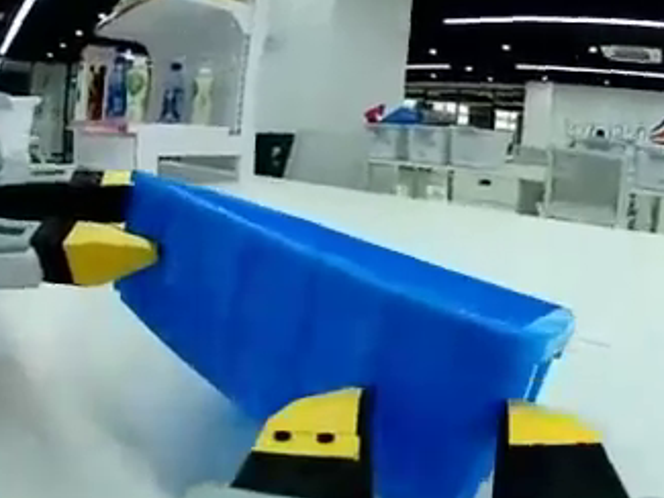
depth of the point at (278,194):
107.6 cm
farthest of the point at (158,190) and the point at (319,123):
the point at (319,123)
the point at (432,329) distance from lens:
10.7 cm
measured depth of the point at (307,5):
275.7 cm
the point at (368,415) range from camera:
10.8 cm
the point at (172,484) z-depth:
18.7 cm
